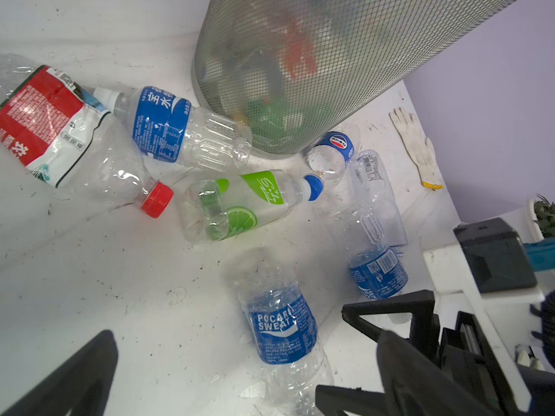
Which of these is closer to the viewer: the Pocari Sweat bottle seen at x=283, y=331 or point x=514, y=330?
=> Point x=514, y=330
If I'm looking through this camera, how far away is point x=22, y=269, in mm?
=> 184 millimetres
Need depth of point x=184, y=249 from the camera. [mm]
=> 265 millimetres
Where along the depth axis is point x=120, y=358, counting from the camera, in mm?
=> 207 millimetres
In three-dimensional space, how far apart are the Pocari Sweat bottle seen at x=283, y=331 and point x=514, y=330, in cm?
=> 15.4 centimetres
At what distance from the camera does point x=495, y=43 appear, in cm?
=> 68.4 centimetres
